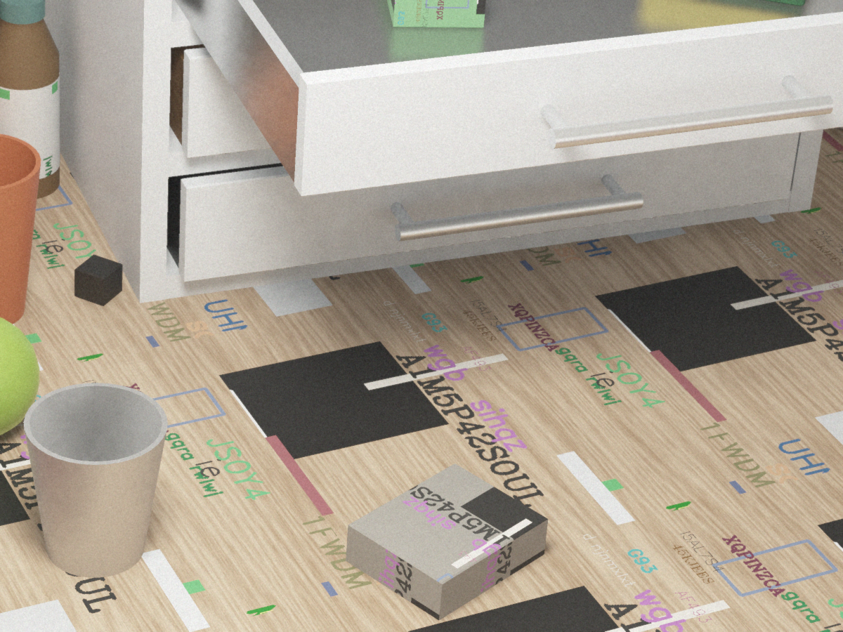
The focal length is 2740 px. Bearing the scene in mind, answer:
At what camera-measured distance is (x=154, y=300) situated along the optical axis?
68.16 inches

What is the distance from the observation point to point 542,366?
169.9 centimetres

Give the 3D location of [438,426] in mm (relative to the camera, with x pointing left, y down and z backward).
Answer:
(-10, 66, -1636)

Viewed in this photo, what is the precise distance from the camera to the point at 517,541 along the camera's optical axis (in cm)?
150.7

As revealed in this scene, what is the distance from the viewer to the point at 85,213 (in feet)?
5.958

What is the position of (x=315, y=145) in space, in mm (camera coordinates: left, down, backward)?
(56, -90, -1449)

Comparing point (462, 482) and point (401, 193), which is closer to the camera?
point (462, 482)

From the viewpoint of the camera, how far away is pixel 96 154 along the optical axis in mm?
1783

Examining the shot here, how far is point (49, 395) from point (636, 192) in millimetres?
460

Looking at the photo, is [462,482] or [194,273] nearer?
[462,482]

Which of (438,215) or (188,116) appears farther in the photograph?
(438,215)

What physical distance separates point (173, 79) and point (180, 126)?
2.9 centimetres

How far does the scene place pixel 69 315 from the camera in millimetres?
1711

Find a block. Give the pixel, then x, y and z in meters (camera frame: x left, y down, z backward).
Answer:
(98, 280), at (0.202, -0.022, -1.712)

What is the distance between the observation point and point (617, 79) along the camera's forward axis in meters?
1.497

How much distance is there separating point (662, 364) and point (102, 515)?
0.413 m

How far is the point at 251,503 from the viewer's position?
1558mm

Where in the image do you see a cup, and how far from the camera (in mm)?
(95, 495), 1452 mm

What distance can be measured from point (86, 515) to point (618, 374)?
0.388 m
